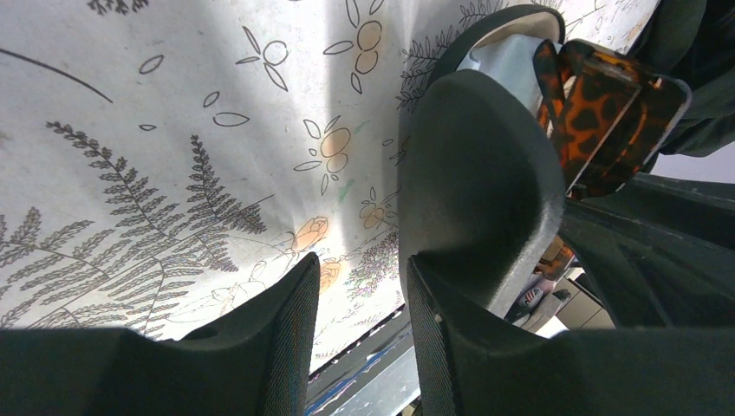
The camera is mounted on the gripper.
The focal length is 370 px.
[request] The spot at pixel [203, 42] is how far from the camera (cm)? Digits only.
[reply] 8.2
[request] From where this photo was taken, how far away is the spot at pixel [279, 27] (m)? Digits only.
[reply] 0.091
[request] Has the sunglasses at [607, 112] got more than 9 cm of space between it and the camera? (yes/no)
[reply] Yes
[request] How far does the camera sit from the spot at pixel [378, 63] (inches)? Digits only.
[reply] 4.8
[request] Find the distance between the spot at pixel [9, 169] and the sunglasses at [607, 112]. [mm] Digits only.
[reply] 163
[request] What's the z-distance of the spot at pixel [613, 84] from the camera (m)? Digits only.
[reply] 0.119
